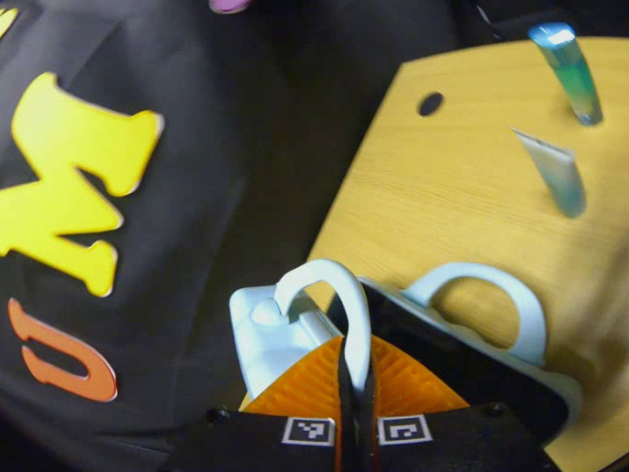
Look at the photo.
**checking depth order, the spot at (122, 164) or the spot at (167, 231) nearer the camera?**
the spot at (122, 164)

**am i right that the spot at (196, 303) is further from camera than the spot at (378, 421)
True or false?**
true

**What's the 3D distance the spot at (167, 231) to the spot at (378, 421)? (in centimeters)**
47.3 cm

